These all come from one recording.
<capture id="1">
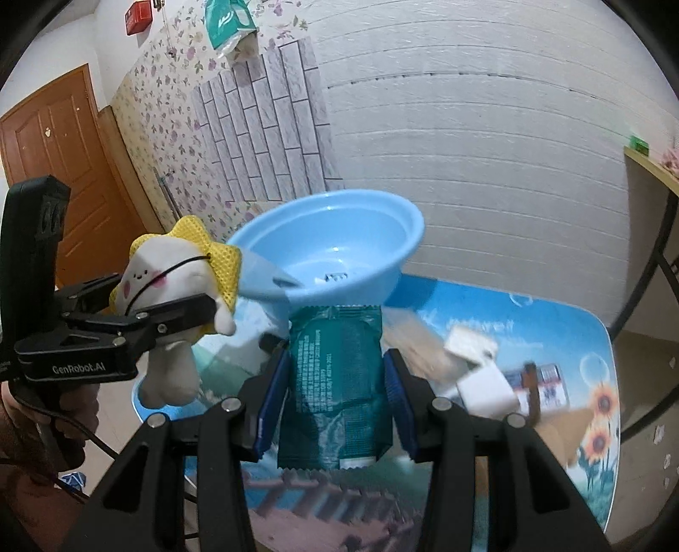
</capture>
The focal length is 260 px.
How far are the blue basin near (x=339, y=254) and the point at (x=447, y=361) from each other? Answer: approx. 0.241 m
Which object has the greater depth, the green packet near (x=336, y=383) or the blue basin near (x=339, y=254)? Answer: the blue basin
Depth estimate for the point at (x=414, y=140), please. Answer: approx. 0.597 m
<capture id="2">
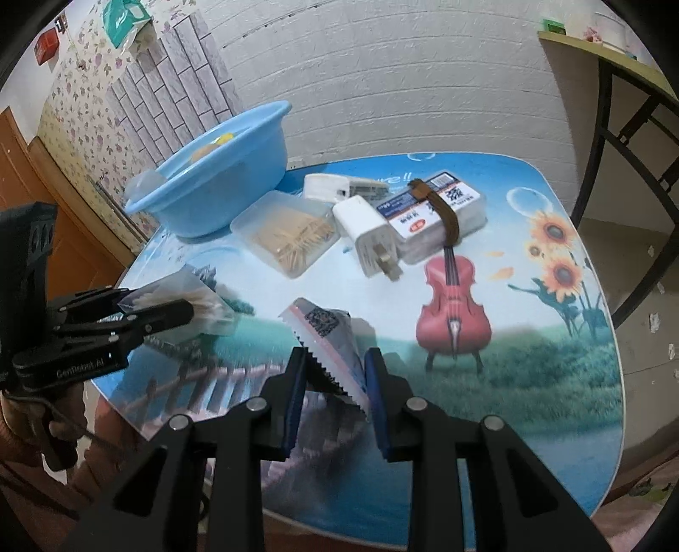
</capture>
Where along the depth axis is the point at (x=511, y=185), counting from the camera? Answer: approx. 0.196 m
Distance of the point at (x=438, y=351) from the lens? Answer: approx. 0.132 m
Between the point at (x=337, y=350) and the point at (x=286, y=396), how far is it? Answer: approx. 0.032 m
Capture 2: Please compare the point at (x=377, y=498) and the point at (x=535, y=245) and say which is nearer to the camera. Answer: the point at (x=377, y=498)
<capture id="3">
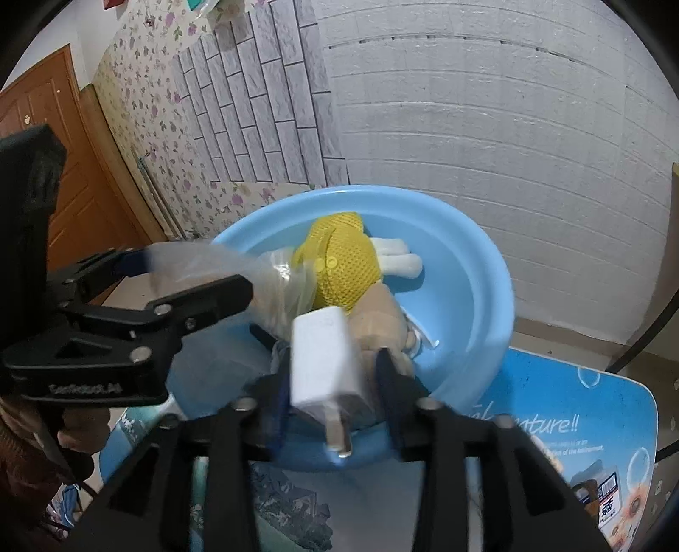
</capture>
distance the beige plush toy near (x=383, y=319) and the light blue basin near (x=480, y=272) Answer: approx. 0.071 m
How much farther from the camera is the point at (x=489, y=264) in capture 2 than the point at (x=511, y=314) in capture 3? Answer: 0.039 m
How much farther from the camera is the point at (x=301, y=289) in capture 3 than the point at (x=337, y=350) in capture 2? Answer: 0.073 m
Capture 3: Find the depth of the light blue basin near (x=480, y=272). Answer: approx. 0.149 m
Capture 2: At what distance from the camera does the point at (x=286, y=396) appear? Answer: approx. 0.082 m
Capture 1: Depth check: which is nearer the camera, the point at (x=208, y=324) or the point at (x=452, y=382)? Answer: the point at (x=208, y=324)
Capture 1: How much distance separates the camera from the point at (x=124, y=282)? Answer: approx. 0.128 m
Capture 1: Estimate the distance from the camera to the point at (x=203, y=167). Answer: approx. 1.040 m
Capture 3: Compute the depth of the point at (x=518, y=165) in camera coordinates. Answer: approx. 0.411 m
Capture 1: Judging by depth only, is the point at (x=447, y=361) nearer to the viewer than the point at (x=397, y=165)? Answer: yep
